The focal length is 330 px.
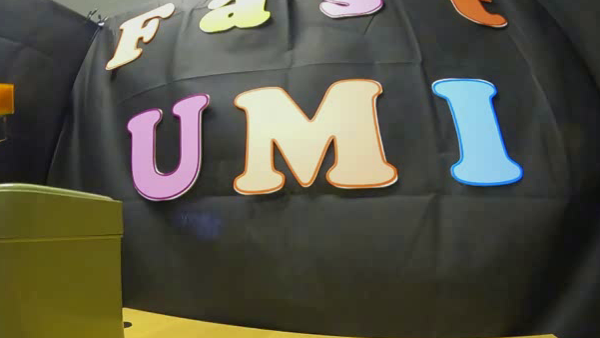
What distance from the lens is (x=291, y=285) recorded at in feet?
2.198

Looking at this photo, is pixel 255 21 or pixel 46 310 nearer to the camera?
pixel 46 310

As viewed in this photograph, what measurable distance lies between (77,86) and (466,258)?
4.672ft

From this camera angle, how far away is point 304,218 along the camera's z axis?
0.701 meters

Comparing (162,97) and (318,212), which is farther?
(162,97)

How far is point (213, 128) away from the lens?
83.0 centimetres

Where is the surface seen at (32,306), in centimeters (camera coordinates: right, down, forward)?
(-21.8, 10.9, 16.6)

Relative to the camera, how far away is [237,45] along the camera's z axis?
0.902 metres

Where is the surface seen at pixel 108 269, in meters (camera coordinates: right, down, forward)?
(-0.216, 0.117, 0.293)

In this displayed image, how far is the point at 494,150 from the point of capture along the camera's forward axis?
62.9 centimetres

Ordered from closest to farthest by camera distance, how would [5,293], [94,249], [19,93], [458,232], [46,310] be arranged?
1. [5,293]
2. [46,310]
3. [94,249]
4. [458,232]
5. [19,93]

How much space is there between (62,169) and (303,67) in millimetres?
853

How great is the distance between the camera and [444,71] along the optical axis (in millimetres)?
715

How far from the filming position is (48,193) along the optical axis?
21.0 cm

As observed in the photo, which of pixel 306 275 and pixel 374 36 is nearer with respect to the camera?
pixel 306 275

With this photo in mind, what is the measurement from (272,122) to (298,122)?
0.216 feet

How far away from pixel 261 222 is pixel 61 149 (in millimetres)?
807

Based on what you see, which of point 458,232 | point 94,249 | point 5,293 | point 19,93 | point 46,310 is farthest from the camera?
point 19,93

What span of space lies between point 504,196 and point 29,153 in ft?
4.445

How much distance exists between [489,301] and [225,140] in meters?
0.765

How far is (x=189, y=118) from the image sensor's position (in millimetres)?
856

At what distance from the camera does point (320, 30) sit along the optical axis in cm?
84.5

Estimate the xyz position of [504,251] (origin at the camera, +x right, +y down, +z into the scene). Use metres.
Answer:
(0.450, 0.161, 0.564)
